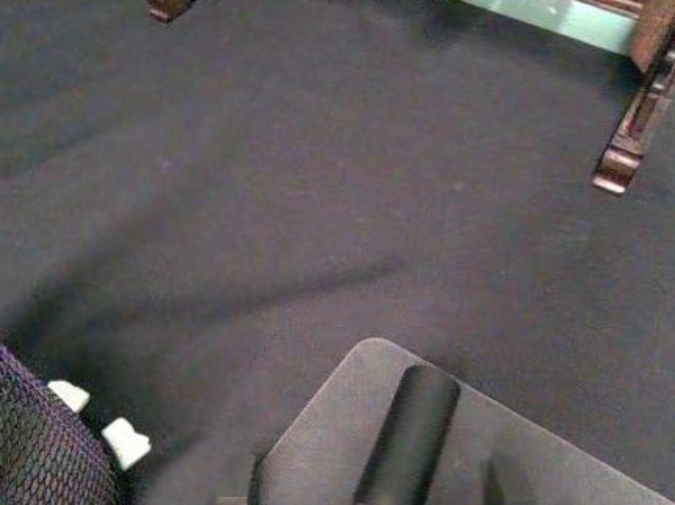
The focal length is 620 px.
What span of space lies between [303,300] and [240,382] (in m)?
0.038

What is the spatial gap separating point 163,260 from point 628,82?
23.6cm

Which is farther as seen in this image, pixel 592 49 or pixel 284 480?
pixel 592 49

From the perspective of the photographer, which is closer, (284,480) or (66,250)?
(284,480)

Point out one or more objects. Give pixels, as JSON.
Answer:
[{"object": "black water-based marker", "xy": [400, 458]}]

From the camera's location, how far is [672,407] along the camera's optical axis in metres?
0.195

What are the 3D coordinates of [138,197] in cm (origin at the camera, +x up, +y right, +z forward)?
(2.3, -8.3, 25.9)

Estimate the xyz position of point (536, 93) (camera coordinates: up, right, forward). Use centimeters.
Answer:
(7.7, 9.6, 29.9)

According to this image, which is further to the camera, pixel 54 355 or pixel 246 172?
pixel 246 172

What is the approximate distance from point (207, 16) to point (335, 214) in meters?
0.165

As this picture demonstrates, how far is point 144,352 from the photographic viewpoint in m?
0.213

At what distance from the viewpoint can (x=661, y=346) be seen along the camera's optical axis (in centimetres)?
20.9

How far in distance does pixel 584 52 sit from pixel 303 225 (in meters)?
0.183

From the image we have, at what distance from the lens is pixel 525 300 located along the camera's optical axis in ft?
0.730

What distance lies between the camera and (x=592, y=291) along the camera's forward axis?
22.4 centimetres

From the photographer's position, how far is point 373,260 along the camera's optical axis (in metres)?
0.236

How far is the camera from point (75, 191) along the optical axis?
0.263 meters

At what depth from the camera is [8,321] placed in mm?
221
